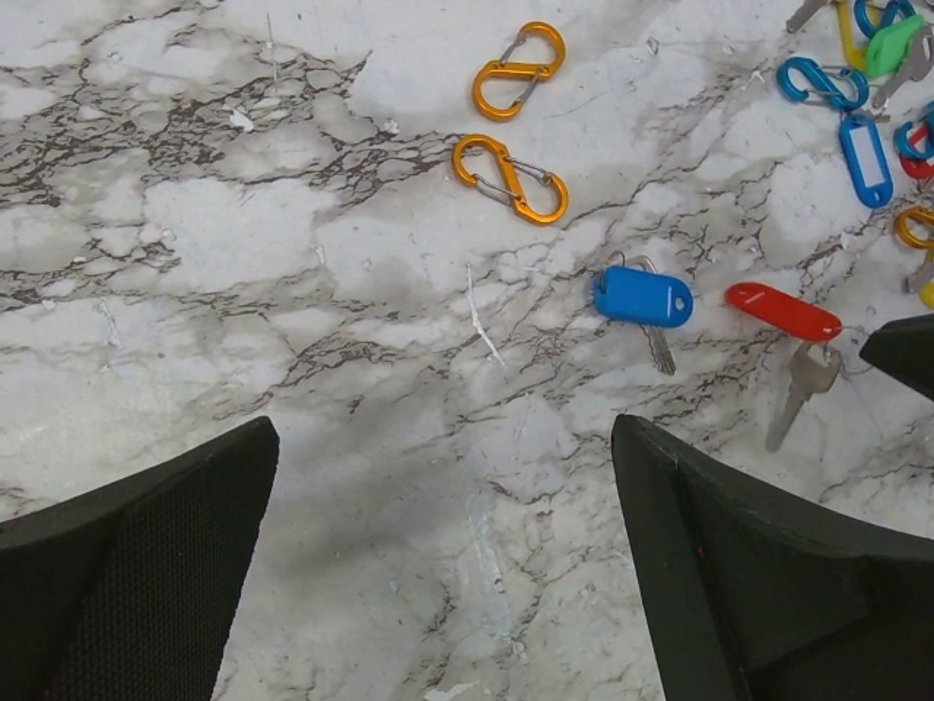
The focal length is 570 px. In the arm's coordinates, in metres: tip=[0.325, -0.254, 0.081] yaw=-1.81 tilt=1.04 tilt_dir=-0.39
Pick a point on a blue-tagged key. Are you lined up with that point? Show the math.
Blue-tagged key: at (642, 297)
Going straight down, the gripper lands at: (404, 433)
Offset right in the picture ~ 0.098 m
Offset up in the picture ~ 0.057 m
Picture right, in the arm's axes = (cos(yaw), sin(yaw)) = (cos(-1.81), sin(-1.81)) = (-0.237, -0.972)
Picture up, in the arm's axes = (-sin(yaw), cos(yaw)) = (0.972, -0.237)
Move = offset right * picture right + offset up * picture up = 0.098 * (-0.237, -0.972) + 0.057 * (0.972, -0.237) = (0.032, -0.109) m
New position = tip + move = (0.325, -0.254) + (0.032, -0.109) = (0.357, -0.363) m
Distance to move = sqrt(0.032**2 + (-0.109)**2) = 0.114 m
Lined up (within 0.02 m)? 0.114 >= 0.02, so no
